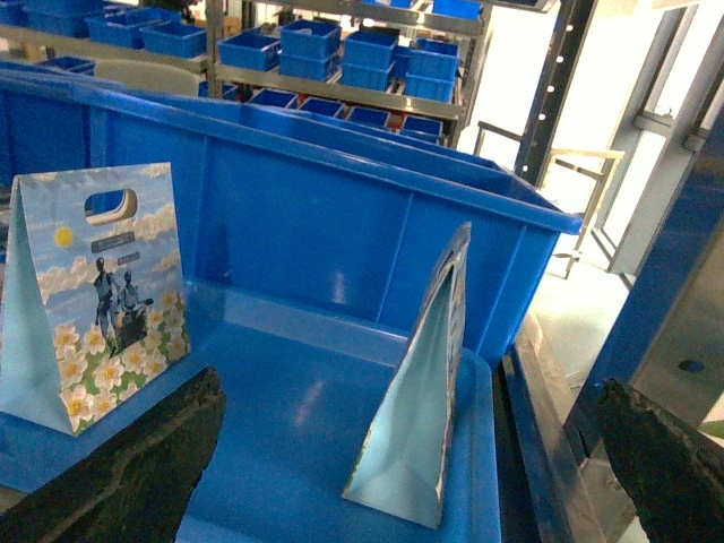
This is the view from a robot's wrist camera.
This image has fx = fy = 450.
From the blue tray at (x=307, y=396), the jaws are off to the right as seen in the photo.
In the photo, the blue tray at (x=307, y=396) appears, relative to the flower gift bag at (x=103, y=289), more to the right.
